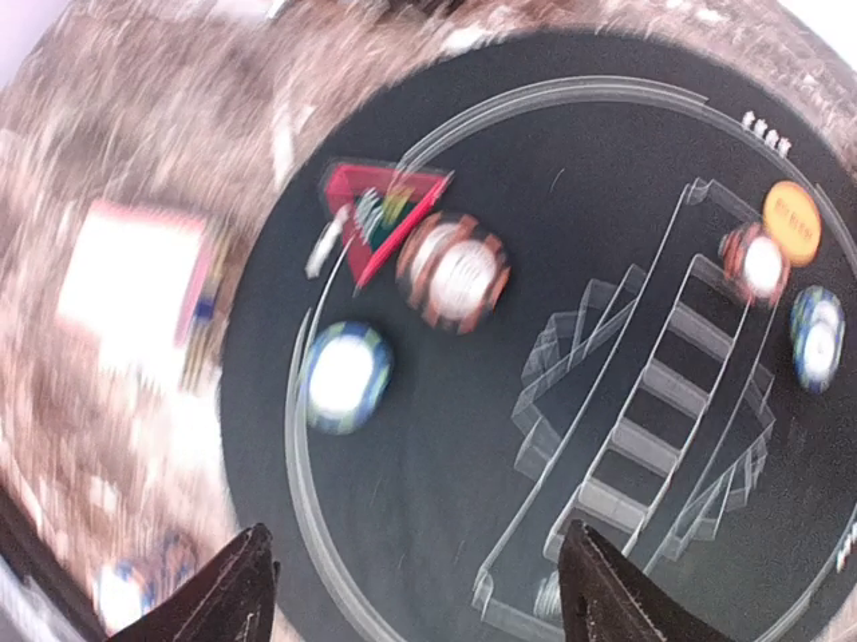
The remaining forward travel before the fingers are even with the orange button located at (793, 221) is 16 cm.
From the wrist cam's viewpoint, getting the tool on the orange button located at (793, 221) means going up.
